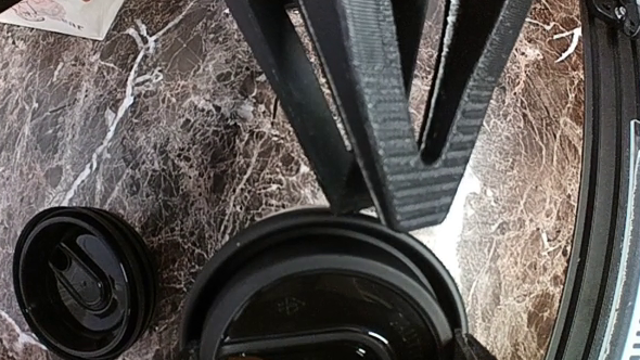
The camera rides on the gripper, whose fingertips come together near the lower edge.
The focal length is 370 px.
fingertips—the black lid at (84, 273) distance? -> Roughly 162 millimeters
